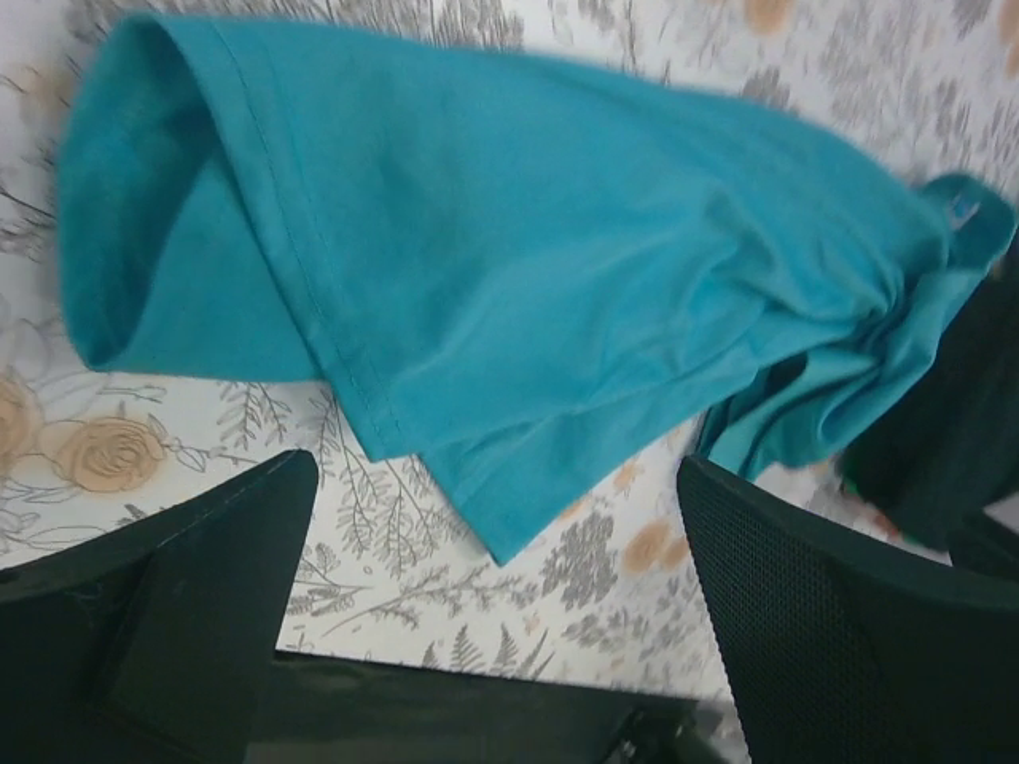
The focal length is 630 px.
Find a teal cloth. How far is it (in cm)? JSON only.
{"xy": [529, 258], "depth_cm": 21.2}
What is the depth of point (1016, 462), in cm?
56.7
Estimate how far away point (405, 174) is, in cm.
18.6
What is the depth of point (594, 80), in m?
0.217
